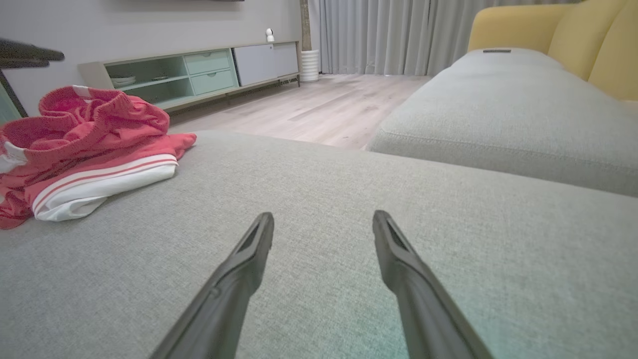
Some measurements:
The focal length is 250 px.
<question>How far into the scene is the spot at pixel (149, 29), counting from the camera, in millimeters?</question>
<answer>1894</answer>
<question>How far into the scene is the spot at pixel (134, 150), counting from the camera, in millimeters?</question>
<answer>287</answer>
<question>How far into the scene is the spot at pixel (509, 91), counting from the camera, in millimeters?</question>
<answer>601</answer>
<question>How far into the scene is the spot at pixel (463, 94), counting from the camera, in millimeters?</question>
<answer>610</answer>
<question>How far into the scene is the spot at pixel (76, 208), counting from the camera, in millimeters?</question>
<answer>236</answer>
